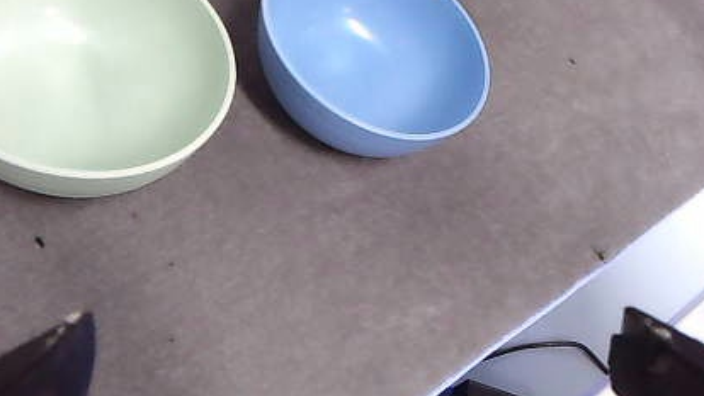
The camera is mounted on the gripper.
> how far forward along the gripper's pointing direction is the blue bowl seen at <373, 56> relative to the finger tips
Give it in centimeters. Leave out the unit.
36.5
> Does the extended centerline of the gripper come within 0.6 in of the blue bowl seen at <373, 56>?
no
